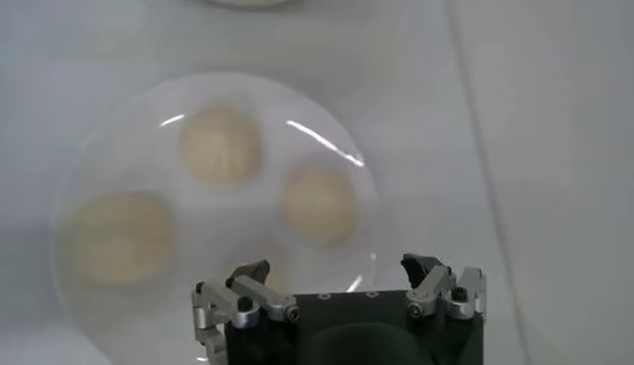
(1) Which is further into the scene, the baozi at <319, 202> or the plate at <110, 140>?
Solution: baozi
(2) Report the depth value at the point at <536, 93>. Use cm.
Solution: 46.3
(3) Distance of the plate at <110, 140> relative to the baozi at <319, 202>? Use cm.
Solution: 22.0
(4) How much distance separates the camera from the point at <158, 52>? Use cm.
Solution: 35.5
